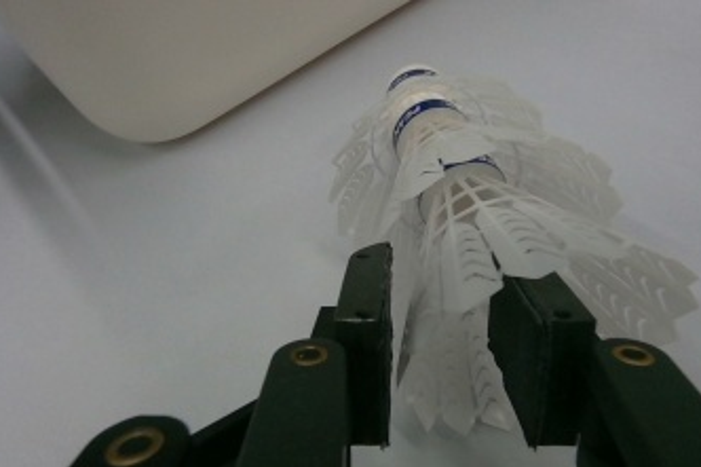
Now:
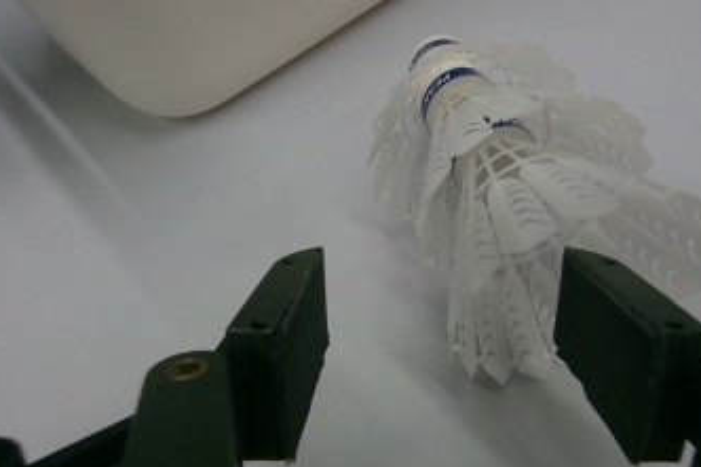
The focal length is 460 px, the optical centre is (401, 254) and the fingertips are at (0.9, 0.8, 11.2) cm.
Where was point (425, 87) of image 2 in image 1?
[396, 119]
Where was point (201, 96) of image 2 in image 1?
[178, 120]
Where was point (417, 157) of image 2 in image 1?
[387, 190]
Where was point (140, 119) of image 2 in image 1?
[117, 144]
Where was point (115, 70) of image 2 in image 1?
[86, 97]
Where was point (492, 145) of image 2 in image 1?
[457, 183]
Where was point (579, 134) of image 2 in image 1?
[550, 170]
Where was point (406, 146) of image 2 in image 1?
[377, 179]
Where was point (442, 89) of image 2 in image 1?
[412, 121]
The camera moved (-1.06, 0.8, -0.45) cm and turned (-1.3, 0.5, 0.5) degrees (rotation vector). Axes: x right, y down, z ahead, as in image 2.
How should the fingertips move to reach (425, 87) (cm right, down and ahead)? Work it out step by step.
Same point in image 1: (396, 119)
Lens distortion: small
With the camera's turn undone = (396, 119) rotated by (1.3, -0.5, -0.5) degrees = (391, 108)
Parallax in x = 391 - 425 = -34 px
Pixels from centre = 391 - 401 = -10 px
Depth = (focal length * move right - pixels from centre * move ahead) / parallax = (460 * (-1.06) - (-10) * (-0.45)) / (-34) = (-487.6 - 4.5) / (-34) = -492.1 / (-34) = 14.5 cm
Right of the camera = (x - centre x) * depth / focal length = (425 - 401) * 14.5 / 460 = 0.8 cm
Down from the camera = (y - centre y) * depth / focal length = (87 - 254) * 14.5 / 460 = -5.3 cm
From the fingertips = (right, down, depth) - fingertips = (0.8, -5.3, 14.5) - (0.9, 0.8, 11.2) = (-0.1, -6.1, 3.3) cm
If I closed now, would that point be between the fingertips? no
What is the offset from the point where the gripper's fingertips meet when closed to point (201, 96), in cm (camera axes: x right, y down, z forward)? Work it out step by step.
Same point in image 1: (178, 120)
Lens distortion: small
With the camera's turn undone = (178, 120) rotated by (1.3, -0.5, -0.5) degrees = (170, 110)
Parallax in x = 170 - 201 = -31 px
Pixels from centre = 170 - 401 = -231 px
Depth = (focal length * move right - pixels from centre * move ahead) / parallax = (460 * (-1.06) - (-231) * (-0.45)) / (-31) = (-487.6 - 103.95) / (-31) = -591.55 / (-31) = 19.1 cm
Right of the camera = (x - centre x) * depth / focal length = (201 - 401) * 19.1 / 460 = -8.3 cm
Down from the camera = (y - centre y) * depth / focal length = (96 - 254) * 19.1 / 460 = -6.6 cm
From the fingertips = (right, down, depth) - fingertips = (-8.3, -6.6, 19.1) - (0.9, 0.8, 11.2) = (-9.2, -7.4, 7.9) cm
If I closed now, would that point be between the fingertips? no
